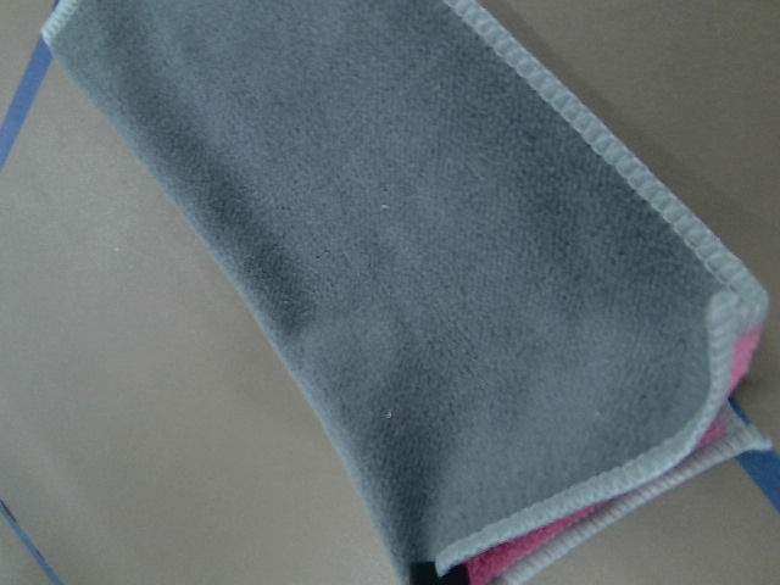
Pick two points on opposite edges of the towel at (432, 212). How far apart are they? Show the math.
Actual span ≈ 13.2 cm
Edge pixels: (261, 326), (588, 109)
Span in the image = sqrt((588 - 261)^2 + (326 - 109)^2) = 392 px
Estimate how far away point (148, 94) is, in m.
0.21
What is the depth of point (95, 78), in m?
0.21
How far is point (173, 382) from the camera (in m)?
0.26
